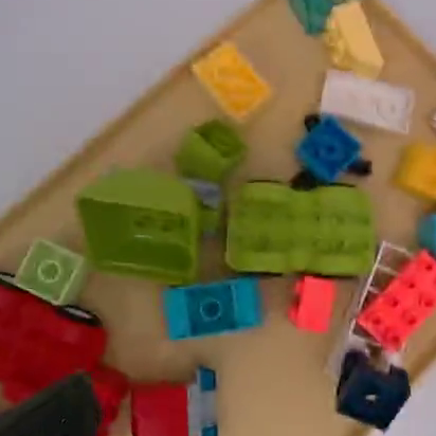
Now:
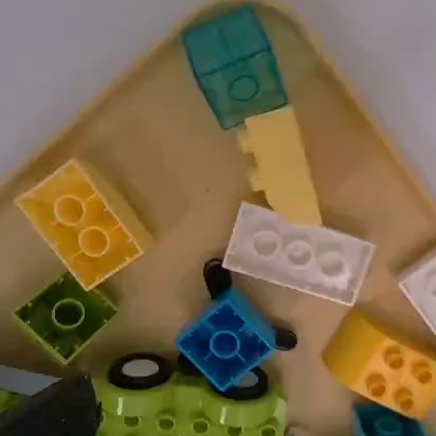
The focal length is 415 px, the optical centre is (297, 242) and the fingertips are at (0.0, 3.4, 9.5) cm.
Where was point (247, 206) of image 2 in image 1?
[331, 71]
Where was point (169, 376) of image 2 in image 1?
[288, 187]
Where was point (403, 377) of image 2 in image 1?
out of view
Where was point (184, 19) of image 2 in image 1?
out of view
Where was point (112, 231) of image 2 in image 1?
[250, 84]
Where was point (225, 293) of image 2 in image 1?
[325, 118]
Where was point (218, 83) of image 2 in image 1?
out of view
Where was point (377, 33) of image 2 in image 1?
out of view
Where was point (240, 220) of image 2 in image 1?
[328, 80]
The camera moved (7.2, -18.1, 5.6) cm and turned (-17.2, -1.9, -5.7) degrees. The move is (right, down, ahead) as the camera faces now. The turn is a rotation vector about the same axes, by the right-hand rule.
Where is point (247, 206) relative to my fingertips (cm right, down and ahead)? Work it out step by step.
In image 1: (331, 71)
Lens distortion: small
Corrected for the turn = (331, 71) rotated by (17.2, 1.9, 5.7) degrees = (380, -96)
Disparity in y = -96 - 206 = -302 px
Pixels from centre = -96 - 242 = -338 px
Depth = (focal length * move down - pixels from centre * move ahead) / disparity = (415 * (-18.1) - (-338) * 5.6) / (-302) = (-7511.5 - (-1892.8)) / (-302) = -5618.7 / (-302) = 18.6 cm
Right of the camera = (x - centre x) * depth / focal length = (247 - 297) * 18.6 / 415 = -2.2 cm
Down from the camera = (y - centre y) * depth / focal length = (206 - 242) * 18.6 / 415 = -1.6 cm
From the fingertips = (right, down, depth) - fingertips = (-2.2, -1.6, 18.6) - (0.0, 3.4, 9.5) = (-2.2, -5.0, 9.1) cm
Is that point where the fingertips would close? no
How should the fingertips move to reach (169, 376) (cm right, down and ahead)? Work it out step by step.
In image 1: (288, 187)
Lens distortion: small
Corrected for the turn = (288, 187) rotated by (17.2, 1.9, 5.7) degrees = (314, 51)
Disparity in y = 51 - 376 = -325 px
Pixels from centre = 51 - 242 = -191 px
Depth = (focal length * move down - pixels from centre * move ahead) / disparity = (415 * (-18.1) - (-191) * 5.6) / (-325) = (-7511.5 - (-1069.6)) / (-325) = -6441.9 / (-325) = 19.8 cm
Right of the camera = (x - centre x) * depth / focal length = (169 - 297) * 19.8 / 415 = -6.1 cm
Down from the camera = (y - centre y) * depth / focal length = (376 - 242) * 19.8 / 415 = 6.4 cm
From the fingertips = (right, down, depth) - fingertips = (-6.1, 6.4, 19.8) - (0.0, 3.4, 9.5) = (-6.1, 3.0, 10.3) cm
Is that point where the fingertips would close? no
